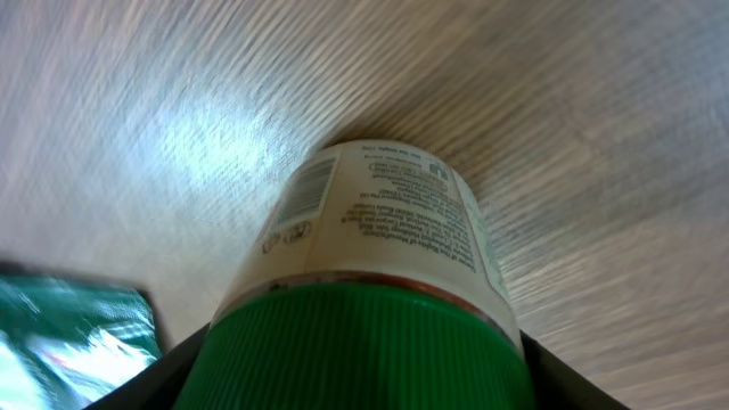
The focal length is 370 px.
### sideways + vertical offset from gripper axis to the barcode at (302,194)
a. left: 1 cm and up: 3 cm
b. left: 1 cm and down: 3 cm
a. left: 1 cm and up: 3 cm

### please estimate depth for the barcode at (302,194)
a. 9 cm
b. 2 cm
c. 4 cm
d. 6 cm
a. 9 cm

